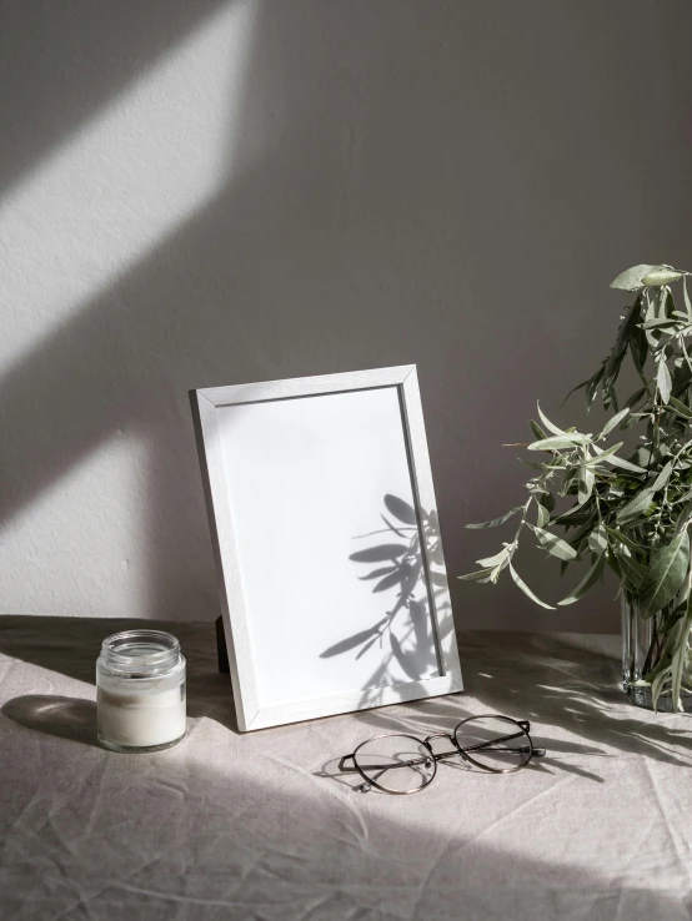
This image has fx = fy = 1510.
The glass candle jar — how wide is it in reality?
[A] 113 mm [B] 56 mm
B
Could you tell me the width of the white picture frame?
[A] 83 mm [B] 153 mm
B
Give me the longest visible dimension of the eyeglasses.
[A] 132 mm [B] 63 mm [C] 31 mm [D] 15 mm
A
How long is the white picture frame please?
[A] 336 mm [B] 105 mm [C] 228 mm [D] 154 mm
C
